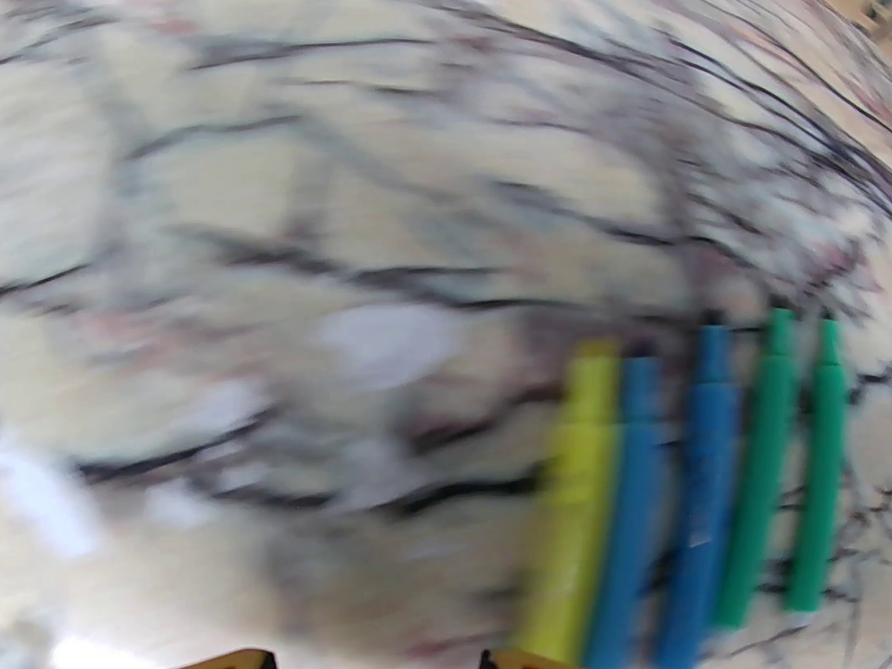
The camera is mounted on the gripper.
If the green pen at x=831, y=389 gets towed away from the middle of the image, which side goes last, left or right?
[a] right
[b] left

b

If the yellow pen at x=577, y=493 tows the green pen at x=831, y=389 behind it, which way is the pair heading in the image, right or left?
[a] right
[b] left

b

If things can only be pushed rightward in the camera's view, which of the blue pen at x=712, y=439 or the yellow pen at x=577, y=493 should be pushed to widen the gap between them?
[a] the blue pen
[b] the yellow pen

a

